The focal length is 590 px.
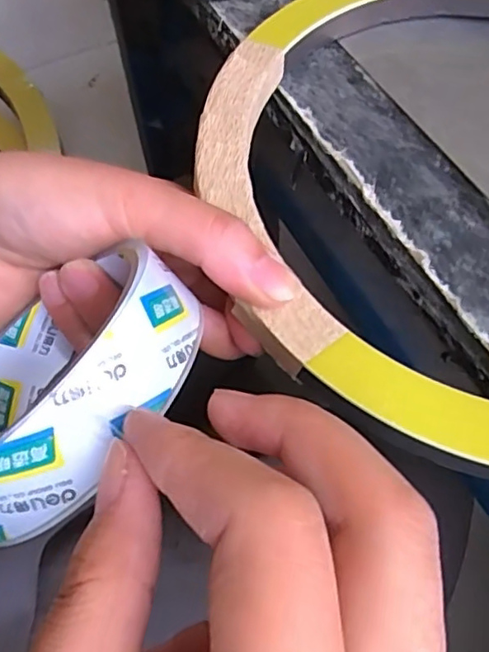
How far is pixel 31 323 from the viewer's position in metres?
0.205

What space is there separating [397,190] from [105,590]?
0.563 ft

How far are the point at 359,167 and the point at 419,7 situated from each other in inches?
3.89

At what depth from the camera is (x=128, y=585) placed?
4.56 inches

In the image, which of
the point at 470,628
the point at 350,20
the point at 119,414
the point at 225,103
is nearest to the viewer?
the point at 119,414

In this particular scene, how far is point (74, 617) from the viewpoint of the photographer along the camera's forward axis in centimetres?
11.2

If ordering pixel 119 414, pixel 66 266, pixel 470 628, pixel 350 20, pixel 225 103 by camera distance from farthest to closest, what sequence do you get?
pixel 470 628
pixel 350 20
pixel 225 103
pixel 66 266
pixel 119 414

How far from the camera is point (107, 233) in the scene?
0.181m

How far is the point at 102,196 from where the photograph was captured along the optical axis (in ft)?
0.591

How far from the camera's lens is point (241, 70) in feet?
0.740

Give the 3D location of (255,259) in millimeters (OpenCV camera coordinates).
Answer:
(3, -22, 179)

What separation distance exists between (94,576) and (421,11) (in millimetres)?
267

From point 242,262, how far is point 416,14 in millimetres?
174

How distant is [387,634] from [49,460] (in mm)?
77

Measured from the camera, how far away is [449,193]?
22.3cm

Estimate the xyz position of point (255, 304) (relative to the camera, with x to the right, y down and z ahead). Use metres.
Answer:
(0.003, -0.008, 0.182)

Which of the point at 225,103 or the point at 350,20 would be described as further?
the point at 350,20

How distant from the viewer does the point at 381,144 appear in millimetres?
233

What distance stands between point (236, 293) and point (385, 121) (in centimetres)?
11.4

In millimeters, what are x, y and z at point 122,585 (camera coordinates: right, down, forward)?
(-23, 47, 115)

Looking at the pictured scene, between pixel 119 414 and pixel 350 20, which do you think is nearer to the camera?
pixel 119 414

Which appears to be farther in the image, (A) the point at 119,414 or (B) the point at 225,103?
(B) the point at 225,103

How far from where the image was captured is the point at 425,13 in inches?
10.34
